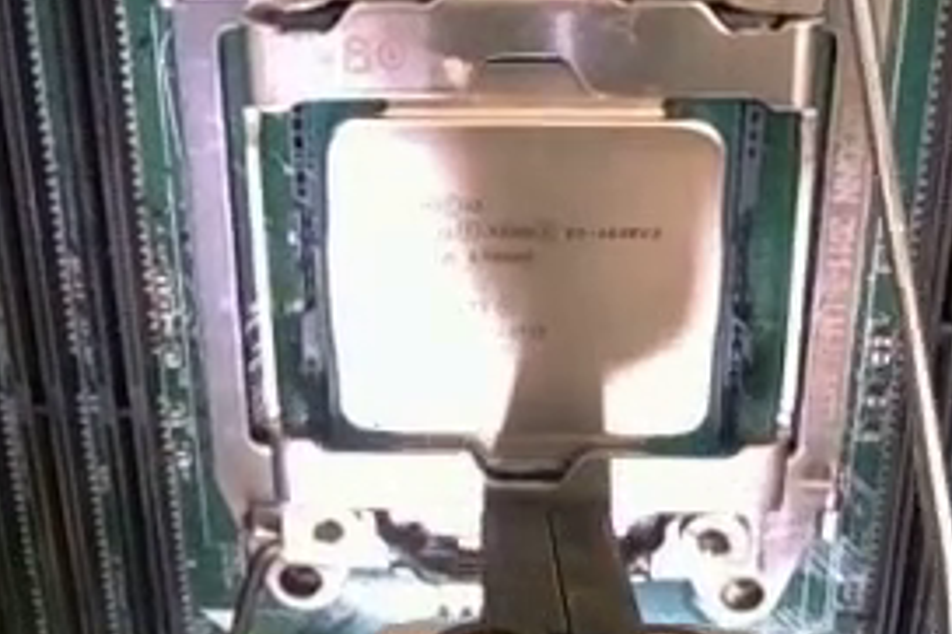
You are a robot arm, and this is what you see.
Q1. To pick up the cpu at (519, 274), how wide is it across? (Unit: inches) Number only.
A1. 1.7

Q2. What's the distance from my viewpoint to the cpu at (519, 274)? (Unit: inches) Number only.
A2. 6.0

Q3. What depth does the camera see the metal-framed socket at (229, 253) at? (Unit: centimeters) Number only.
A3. 16.0

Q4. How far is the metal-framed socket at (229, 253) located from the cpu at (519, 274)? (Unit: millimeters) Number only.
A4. 34

